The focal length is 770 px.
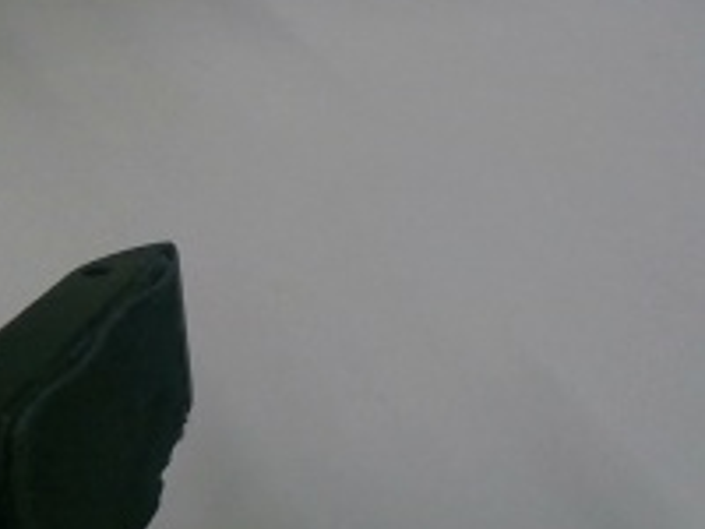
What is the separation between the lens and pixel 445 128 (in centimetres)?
25.3

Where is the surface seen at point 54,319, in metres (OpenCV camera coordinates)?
(-0.028, 0.005, 0.077)

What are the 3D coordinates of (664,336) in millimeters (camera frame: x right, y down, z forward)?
(87, 20, 207)

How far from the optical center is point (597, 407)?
185 mm

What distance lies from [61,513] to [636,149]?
0.814ft

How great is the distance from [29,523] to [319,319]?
0.410 ft

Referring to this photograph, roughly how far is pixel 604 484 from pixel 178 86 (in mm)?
165

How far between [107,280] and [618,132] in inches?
9.19

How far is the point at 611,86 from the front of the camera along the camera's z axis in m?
0.299

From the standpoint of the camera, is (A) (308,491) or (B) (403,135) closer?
(A) (308,491)

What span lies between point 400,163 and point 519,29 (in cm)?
11.9

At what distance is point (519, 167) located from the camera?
24.6cm

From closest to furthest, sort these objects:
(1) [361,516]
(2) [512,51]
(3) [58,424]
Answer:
(3) [58,424]
(1) [361,516]
(2) [512,51]

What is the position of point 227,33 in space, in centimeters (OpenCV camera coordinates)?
(-4.1, -7.8, 26.2)

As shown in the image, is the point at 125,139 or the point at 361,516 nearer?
the point at 361,516

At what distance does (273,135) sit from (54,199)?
0.209 feet

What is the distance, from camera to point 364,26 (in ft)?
0.938

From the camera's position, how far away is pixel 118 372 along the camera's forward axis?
0.077 m

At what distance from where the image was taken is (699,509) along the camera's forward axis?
0.171 m

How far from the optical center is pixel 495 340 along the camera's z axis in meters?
0.194

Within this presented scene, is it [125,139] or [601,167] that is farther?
[601,167]

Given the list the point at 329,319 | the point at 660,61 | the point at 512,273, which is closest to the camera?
the point at 329,319

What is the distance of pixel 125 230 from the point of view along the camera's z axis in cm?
19.4
